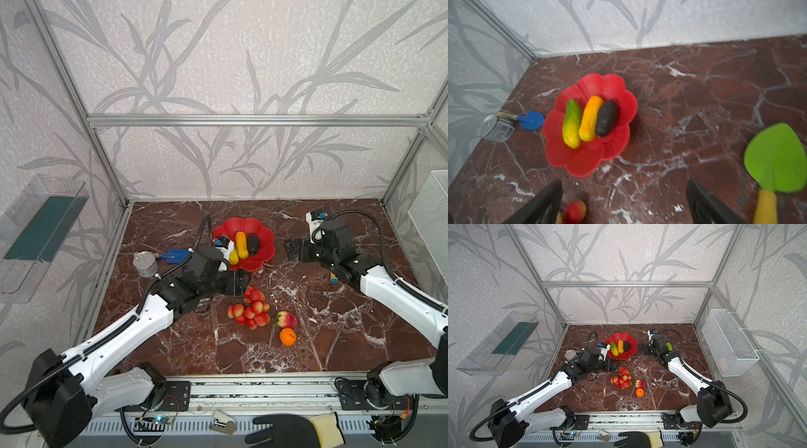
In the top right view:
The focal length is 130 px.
Prompt: Please tell me the depth of the red fruit bowl at (601, 85) as seen from the camera. A rough figure will do.
Response: Approximately 0.37 m.

Prompt: so is the red fruit bowl at (601, 85) left of the tool tip or what
(yes/no)
Response: yes

